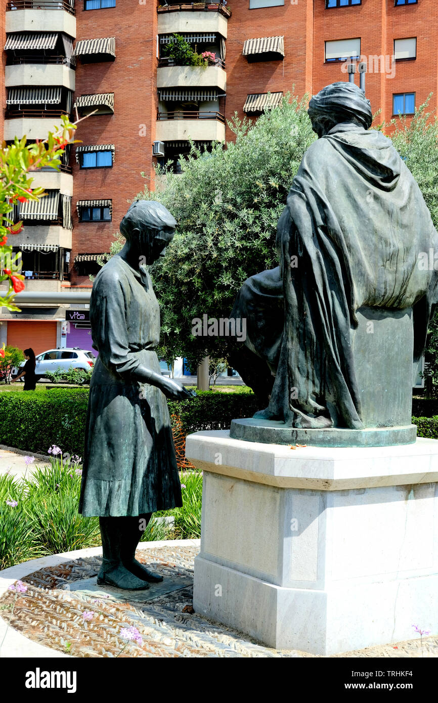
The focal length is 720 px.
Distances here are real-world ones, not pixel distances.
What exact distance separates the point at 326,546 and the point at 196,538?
2.95 meters

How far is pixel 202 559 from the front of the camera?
4.20 metres

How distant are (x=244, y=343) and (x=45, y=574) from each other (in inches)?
81.4

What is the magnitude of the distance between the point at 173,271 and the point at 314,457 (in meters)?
11.2

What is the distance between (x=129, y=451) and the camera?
164 inches

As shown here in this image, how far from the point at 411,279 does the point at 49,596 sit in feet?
9.23

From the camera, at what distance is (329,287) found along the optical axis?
3.71m

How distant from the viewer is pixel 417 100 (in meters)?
32.0

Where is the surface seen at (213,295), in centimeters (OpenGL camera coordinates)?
(-10, 109, -1392)

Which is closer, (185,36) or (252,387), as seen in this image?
(252,387)

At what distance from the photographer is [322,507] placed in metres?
3.45

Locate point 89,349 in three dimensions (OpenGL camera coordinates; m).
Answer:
(-7.00, 0.12, -39.09)

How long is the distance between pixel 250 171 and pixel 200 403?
4760 millimetres

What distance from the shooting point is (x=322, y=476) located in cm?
334

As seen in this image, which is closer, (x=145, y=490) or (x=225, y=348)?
(x=145, y=490)

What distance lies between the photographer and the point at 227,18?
34156 mm

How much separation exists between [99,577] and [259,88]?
31839mm

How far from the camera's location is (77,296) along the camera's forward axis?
113ft

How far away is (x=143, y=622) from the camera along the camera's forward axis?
388cm

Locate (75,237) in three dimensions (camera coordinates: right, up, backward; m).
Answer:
(-7.16, 5.65, -35.91)

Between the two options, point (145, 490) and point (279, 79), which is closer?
point (145, 490)

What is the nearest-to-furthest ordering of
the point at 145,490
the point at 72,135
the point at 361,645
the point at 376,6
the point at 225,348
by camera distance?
the point at 72,135 < the point at 361,645 < the point at 145,490 < the point at 225,348 < the point at 376,6

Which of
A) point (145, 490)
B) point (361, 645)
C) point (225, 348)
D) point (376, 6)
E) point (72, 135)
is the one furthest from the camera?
point (376, 6)
